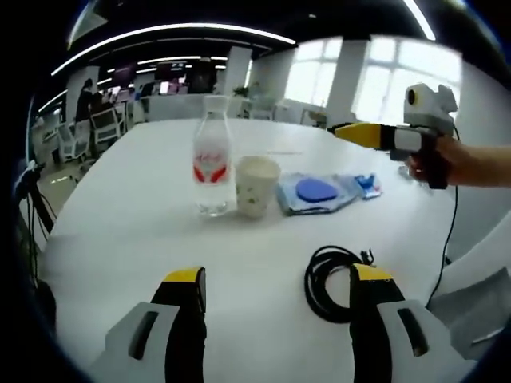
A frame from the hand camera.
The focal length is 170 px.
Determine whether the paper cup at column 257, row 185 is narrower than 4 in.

yes

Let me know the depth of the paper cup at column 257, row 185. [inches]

about 9.1 in

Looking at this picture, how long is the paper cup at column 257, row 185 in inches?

about 3.9 in

